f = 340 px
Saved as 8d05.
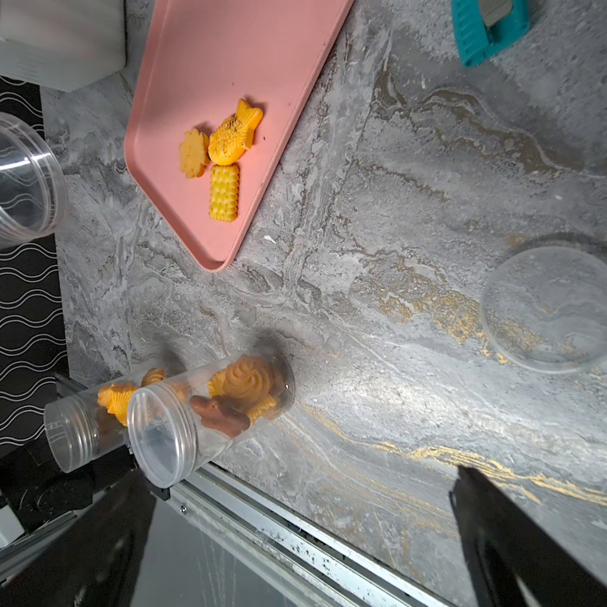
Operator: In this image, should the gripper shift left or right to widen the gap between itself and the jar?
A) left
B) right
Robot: B)
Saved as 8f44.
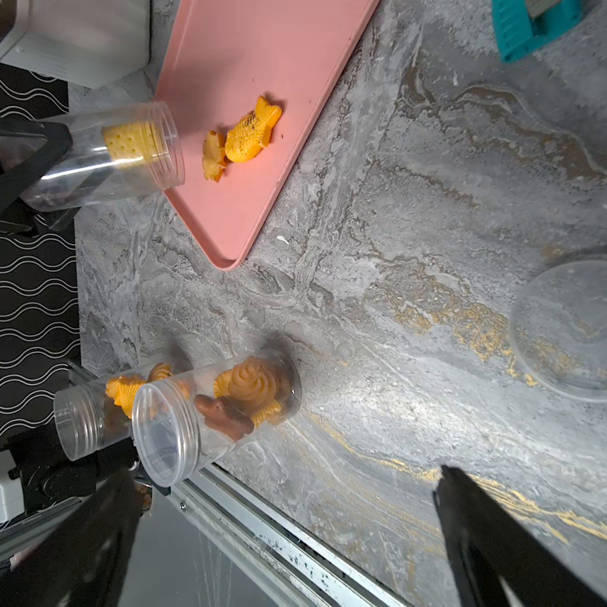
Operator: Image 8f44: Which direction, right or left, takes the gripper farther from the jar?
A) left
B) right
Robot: B)
